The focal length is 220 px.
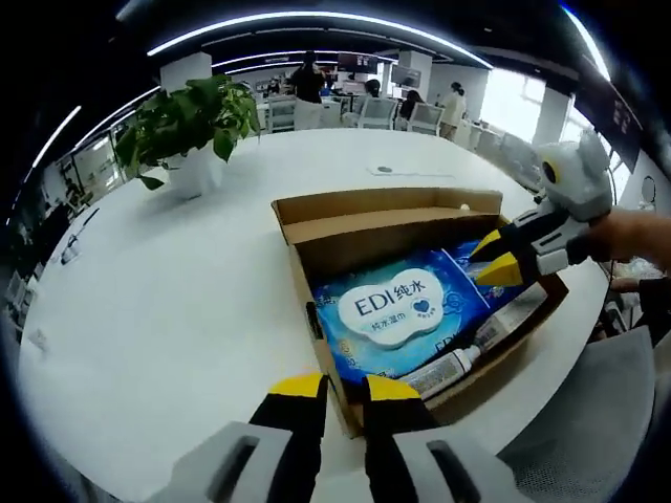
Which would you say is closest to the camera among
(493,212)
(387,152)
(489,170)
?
(493,212)

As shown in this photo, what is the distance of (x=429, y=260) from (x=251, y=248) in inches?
9.69

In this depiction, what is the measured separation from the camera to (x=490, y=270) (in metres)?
0.172

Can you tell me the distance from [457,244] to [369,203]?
15.9 centimetres

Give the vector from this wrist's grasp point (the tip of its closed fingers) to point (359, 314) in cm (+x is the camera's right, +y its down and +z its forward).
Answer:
(1.5, -1.2, 7.7)

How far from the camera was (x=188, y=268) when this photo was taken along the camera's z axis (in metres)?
0.273

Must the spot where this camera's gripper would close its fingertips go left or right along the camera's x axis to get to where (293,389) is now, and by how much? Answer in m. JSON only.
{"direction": "left", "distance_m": 0.022}

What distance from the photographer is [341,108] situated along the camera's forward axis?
2.373m

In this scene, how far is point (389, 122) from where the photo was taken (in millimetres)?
2240

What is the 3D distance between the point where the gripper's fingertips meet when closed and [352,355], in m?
0.061

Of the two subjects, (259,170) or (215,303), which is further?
(259,170)

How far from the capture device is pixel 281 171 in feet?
1.649

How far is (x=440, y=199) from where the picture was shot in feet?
1.240

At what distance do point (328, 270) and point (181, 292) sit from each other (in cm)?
21.4

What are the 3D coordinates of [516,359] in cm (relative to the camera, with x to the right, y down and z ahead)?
(21.6, 10.9, 20.3)

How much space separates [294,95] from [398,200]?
2.701 meters

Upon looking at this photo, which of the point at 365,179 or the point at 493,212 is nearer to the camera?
the point at 493,212

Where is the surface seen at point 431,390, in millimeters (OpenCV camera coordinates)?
(72, 99, 159)

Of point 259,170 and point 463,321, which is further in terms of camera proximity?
point 259,170

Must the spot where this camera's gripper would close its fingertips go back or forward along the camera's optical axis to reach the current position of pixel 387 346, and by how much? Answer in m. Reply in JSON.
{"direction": "forward", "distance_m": 0.057}

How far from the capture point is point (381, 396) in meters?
0.085

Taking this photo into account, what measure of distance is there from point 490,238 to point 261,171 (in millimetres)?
536

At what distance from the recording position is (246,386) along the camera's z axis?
0.179 meters

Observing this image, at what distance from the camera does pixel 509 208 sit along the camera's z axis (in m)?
0.485

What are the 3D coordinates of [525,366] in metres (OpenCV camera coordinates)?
(0.231, 0.119, 0.195)

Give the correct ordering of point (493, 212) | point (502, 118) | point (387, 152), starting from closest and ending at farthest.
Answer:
point (493, 212), point (387, 152), point (502, 118)

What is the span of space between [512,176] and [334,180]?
9.407ft
